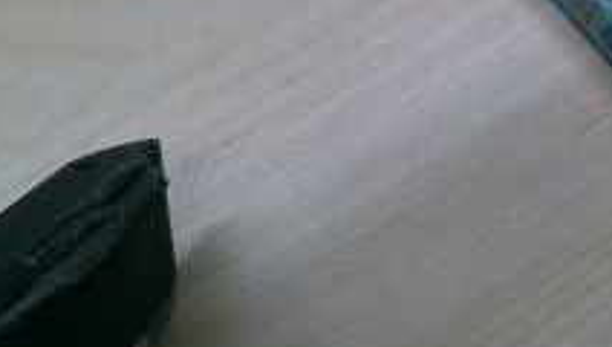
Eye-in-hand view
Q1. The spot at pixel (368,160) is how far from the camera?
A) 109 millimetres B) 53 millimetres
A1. A

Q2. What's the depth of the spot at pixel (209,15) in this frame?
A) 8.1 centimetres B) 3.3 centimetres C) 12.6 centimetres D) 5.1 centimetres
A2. C

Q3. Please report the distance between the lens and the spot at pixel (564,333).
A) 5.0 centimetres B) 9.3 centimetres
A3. B

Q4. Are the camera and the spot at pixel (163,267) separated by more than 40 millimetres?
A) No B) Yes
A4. B

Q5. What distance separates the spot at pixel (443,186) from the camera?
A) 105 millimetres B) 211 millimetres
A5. A

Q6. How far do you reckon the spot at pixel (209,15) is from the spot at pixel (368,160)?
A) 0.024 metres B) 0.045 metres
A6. B

